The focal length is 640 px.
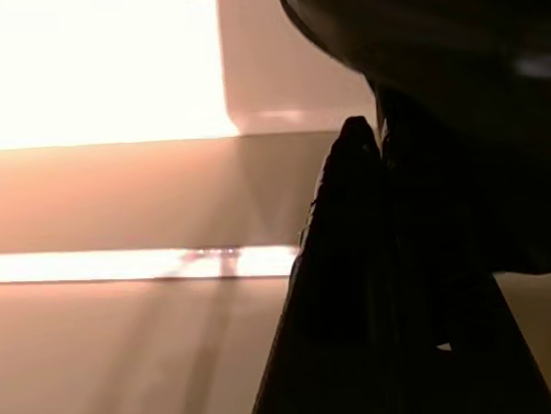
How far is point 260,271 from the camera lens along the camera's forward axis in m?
0.217

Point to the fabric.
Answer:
(523,18)

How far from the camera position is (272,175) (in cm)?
23.4

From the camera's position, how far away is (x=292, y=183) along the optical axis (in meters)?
0.231

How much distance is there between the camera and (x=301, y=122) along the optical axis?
0.247m
